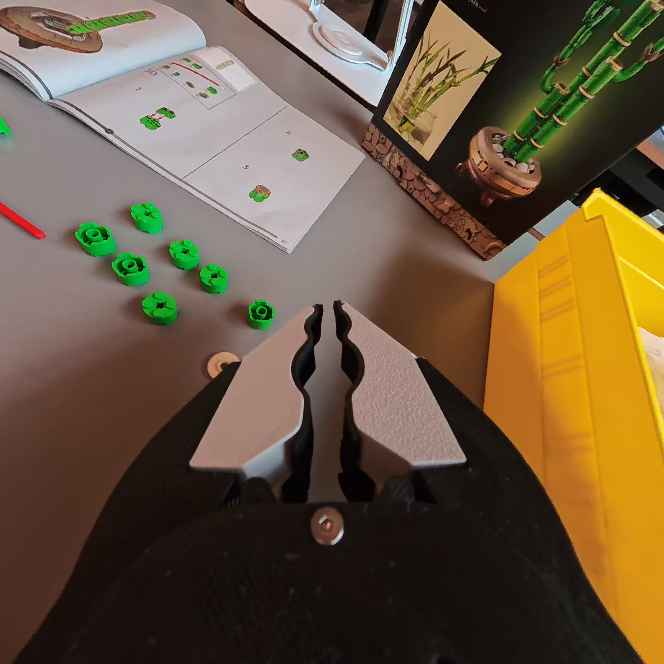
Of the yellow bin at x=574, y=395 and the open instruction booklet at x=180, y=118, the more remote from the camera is the open instruction booklet.
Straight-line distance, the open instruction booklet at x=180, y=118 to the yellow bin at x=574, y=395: 33.8 centimeters.
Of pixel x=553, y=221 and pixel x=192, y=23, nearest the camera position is pixel x=192, y=23.
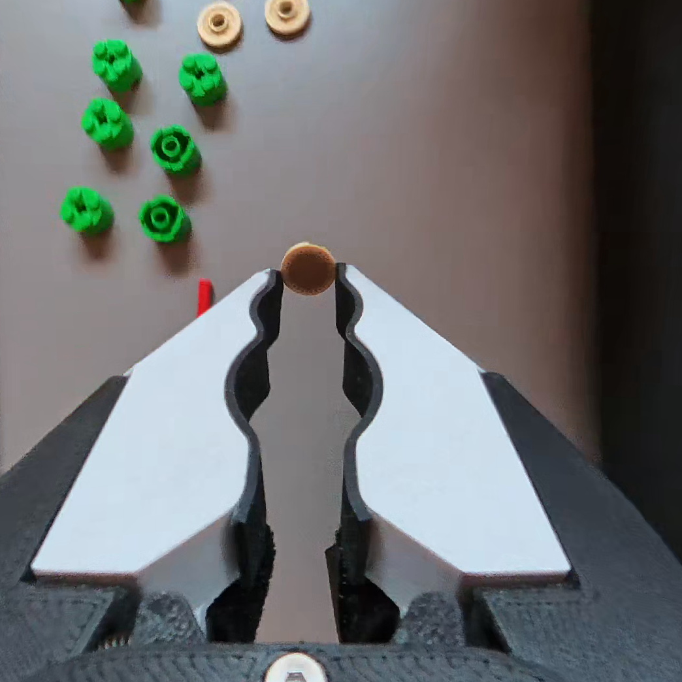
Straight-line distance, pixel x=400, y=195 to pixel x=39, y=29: 16.3 centimeters.
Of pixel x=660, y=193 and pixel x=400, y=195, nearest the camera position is pixel x=660, y=193.
